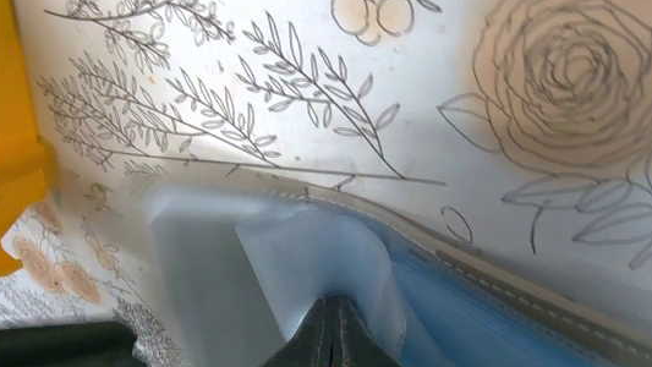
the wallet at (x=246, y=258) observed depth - 16.5 cm
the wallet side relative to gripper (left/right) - left
